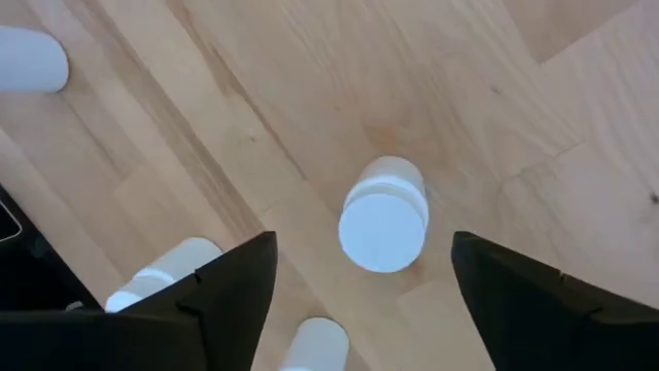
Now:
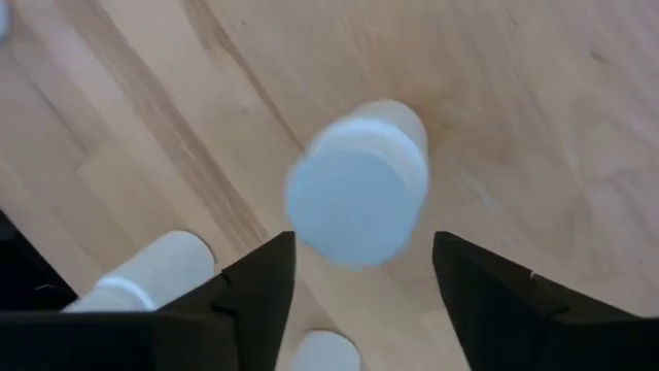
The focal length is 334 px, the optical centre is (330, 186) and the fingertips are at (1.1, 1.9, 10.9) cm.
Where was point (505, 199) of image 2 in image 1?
[448, 194]
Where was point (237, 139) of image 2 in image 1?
[246, 160]
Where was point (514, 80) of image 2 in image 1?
[444, 109]
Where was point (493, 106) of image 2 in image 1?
[432, 127]
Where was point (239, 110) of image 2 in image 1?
[248, 139]
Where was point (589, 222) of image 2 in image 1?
[509, 207]
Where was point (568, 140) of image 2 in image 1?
[486, 149]
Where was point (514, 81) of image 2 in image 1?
[444, 109]
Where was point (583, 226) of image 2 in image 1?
[505, 211]
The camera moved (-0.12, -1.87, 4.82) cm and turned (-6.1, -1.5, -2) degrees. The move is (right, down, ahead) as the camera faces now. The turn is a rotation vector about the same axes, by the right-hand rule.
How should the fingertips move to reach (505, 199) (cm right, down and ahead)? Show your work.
Match in image 1: (448, 194)
Lens distortion: small
Without the rotation = (448, 194) rotated by (6.1, 1.5, 2) degrees = (459, 163)
Shift in x = 459 − 505 = -46 px
Pixels from centre = 459 − 330 = 129 px
Depth = (focal length × move right − pixels from centre × move ahead) ÷ shift = (334 × (-0.12) − 129 × 4.82) ÷ (-46) = (-40.08 − 621.78) ÷ (-46) = -661.86 ÷ (-46) = 14.4 cm
Right of the camera = (x − centre x) × depth ÷ focal length = (505 − 330) × 14.4 ÷ 334 = 7.5 cm
Down from the camera = (y − centre y) × depth ÷ focal length = (199 − 186) × 14.4 ÷ 334 = 0.6 cm
Offset = (right, down, depth) − fingertips = (7.5, 0.6, 14.4) − (1.1, 1.9, 10.9) = (6.4, -1.3, 3.5) cm
If I closed now, would that point be between the fingertips? no
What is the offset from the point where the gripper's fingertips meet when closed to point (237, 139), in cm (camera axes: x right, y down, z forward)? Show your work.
Match in image 1: (246, 160)
Lens distortion: small
Without the rotation = (246, 160) rotated by (6.1, 1.5, 2) degrees = (256, 121)
Shift in x = 256 − 237 = 19 px
Pixels from centre = 256 − 330 = -74 px
Depth = (focal length × move right − pixels from centre × move ahead) ÷ shift = (334 × (-0.12) − (-74) × 4.82) ÷ 19 = (-40.08 − (-356.68)) ÷ 19 = 316.6 ÷ 19 = 16.7 cm
Right of the camera = (x − centre x) × depth ÷ focal length = (237 − 330) × 16.7 ÷ 334 = -4.6 cm
Down from the camera = (y − centre y) × depth ÷ focal length = (139 − 186) × 16.7 ÷ 334 = -2.4 cm
Offset = (right, down, depth) − fingertips = (-4.6, -2.4, 16.7) − (1.1, 1.9, 10.9) = (-5.7, -4.3, 5.8) cm
If I closed now, would that point be between the fingertips? no
